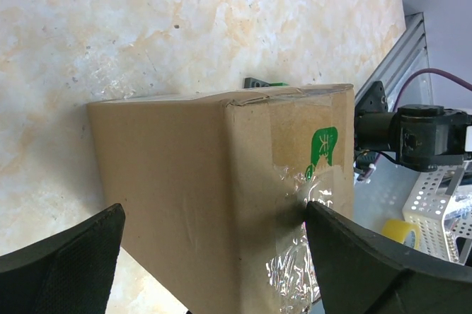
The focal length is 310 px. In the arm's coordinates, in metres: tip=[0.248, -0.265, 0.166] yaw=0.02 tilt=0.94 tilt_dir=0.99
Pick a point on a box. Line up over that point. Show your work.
Box: pixel (197, 152)
Going straight down, the gripper lands at: (215, 209)
Gap right in the image ≈ -0.015 m
Gap up in the image ≈ 0.028 m
Image right, in the arm's axes = (cos(yaw), sin(yaw)) = (cos(0.02), sin(0.02)) = (1.000, 0.020)
Image up, in the arm's axes = (-sin(yaw), cos(yaw)) = (-0.020, 1.000)
Move = gap right × image right + gap up × image up = -0.015 × (1.000, 0.020) + 0.028 × (-0.020, 1.000) = (-0.016, 0.028) m
Target = tip + move = (0.248, -0.265) + (-0.016, 0.028) = (0.232, -0.237) m
Length of the move = √((-0.016)² + 0.028²) = 0.032 m
Already lined up (within 0.02 m)? 0.032 ≥ 0.02, so no
